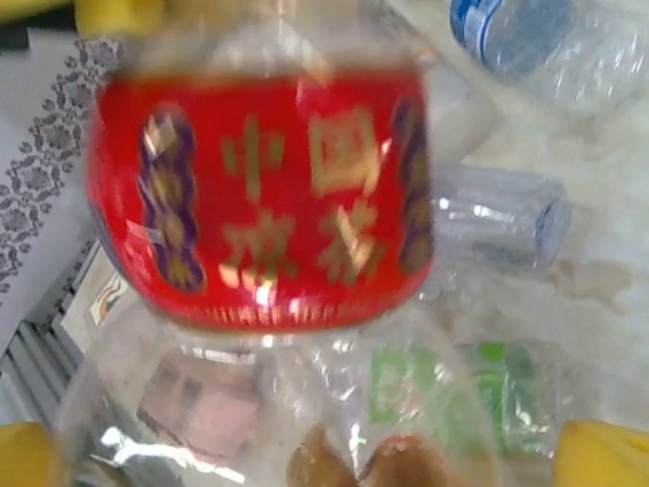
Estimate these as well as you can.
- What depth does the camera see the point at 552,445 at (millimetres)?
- From where the picture was taken, the point at 552,445 is about 242 millimetres away.
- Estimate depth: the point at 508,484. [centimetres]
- Looking through the camera, the point at 508,484 is about 29 centimetres away.
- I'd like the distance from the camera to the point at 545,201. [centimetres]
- The camera is separated from the point at 545,201 by 29 centimetres.
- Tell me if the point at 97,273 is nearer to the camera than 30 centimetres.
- no
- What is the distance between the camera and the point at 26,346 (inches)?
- The estimated depth of the point at 26,346 from the camera is 26 inches.
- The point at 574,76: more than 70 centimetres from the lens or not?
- no
